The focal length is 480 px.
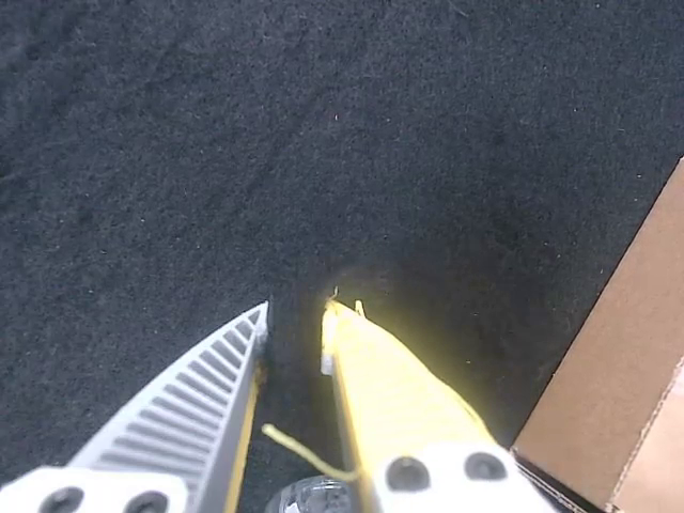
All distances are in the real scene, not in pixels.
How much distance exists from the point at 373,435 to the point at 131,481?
40 millimetres

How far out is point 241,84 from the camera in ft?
0.51

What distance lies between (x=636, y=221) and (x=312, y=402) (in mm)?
141

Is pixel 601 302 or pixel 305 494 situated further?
pixel 601 302

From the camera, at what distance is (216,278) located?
0.510 ft

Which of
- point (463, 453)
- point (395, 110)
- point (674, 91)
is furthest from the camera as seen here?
point (674, 91)

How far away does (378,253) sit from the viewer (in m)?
0.17

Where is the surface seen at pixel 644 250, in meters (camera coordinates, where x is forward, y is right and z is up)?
(0.180, 0.116, 0.000)

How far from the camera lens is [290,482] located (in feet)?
0.53

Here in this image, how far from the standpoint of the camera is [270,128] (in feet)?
0.52

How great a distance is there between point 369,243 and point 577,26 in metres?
0.12

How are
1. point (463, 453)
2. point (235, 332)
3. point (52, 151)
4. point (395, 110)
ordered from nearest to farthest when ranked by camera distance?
point (463, 453), point (235, 332), point (52, 151), point (395, 110)

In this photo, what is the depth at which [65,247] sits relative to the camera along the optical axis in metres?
0.15

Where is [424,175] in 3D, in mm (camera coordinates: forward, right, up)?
(170, 33, 26)

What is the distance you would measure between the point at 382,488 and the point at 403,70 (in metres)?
0.14

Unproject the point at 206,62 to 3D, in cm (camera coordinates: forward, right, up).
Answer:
(15.4, -3.9, 5.9)

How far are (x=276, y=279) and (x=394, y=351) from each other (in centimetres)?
5.8

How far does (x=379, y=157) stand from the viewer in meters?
0.17

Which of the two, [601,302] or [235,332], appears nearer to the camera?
[235,332]

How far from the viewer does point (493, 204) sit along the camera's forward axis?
17.6 centimetres

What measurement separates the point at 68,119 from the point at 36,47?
23mm

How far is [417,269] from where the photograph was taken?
0.557 feet
